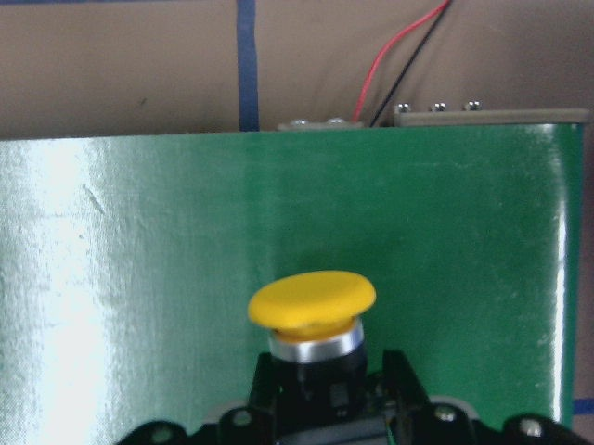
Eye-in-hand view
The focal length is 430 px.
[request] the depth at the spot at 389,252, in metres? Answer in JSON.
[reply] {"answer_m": 0.175}
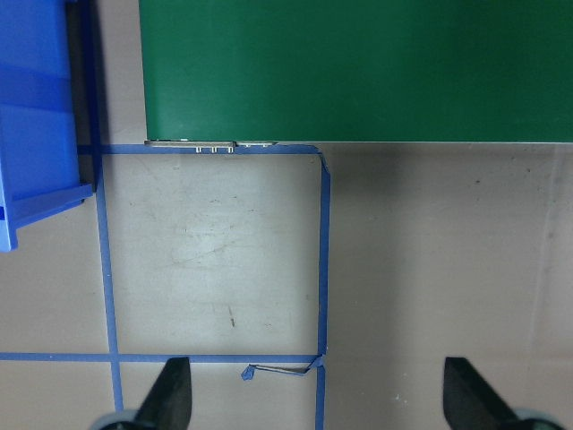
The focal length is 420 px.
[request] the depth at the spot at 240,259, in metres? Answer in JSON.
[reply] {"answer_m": 0.459}
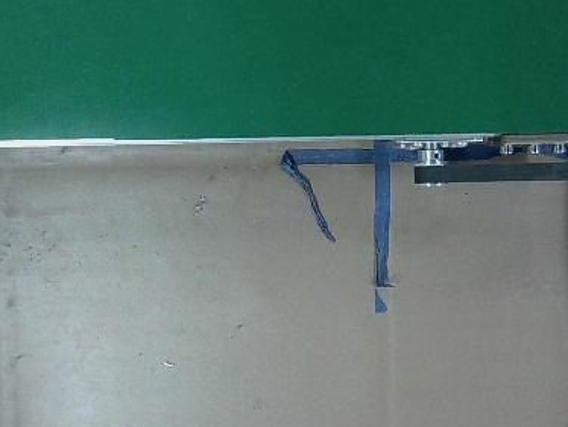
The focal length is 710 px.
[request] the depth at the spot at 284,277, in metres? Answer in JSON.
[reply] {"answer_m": 0.465}
